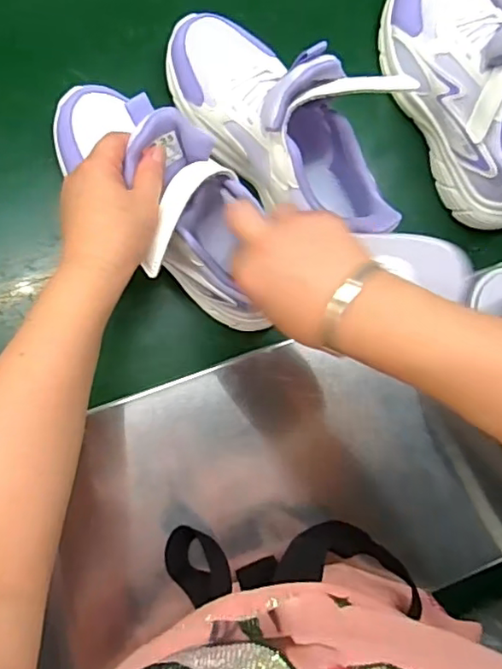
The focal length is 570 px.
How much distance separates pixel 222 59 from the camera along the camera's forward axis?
449 mm

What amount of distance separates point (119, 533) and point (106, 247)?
0.35 meters

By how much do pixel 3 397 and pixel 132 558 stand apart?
1.135 feet

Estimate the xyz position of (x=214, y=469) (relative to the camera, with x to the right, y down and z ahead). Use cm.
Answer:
(-4.2, 14.9, 63.4)

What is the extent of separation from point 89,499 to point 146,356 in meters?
0.18

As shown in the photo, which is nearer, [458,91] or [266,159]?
[266,159]

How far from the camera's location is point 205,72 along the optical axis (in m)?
0.45

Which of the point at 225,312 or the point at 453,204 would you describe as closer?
the point at 225,312

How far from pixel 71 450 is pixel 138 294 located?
222mm

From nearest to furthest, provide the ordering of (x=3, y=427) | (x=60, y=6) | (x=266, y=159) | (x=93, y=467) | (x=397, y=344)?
1. (x=3, y=427)
2. (x=397, y=344)
3. (x=266, y=159)
4. (x=60, y=6)
5. (x=93, y=467)

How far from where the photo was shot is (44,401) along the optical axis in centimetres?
28.6

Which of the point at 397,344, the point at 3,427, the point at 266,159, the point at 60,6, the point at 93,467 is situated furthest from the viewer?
the point at 93,467

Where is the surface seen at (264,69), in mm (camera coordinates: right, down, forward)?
(10, -210, 449)

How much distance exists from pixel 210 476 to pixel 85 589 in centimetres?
16.7

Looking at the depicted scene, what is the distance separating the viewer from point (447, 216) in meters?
0.56

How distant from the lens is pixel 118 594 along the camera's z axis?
0.56 m

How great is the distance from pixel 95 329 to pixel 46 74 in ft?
0.93

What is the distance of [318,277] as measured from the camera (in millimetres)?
316

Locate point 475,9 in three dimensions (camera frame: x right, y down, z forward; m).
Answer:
(0.191, -0.278, 0.499)

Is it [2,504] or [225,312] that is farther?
[225,312]

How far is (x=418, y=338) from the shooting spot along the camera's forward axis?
0.31 m

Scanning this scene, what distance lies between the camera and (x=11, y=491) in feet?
0.86

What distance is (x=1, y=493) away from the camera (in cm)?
26.0
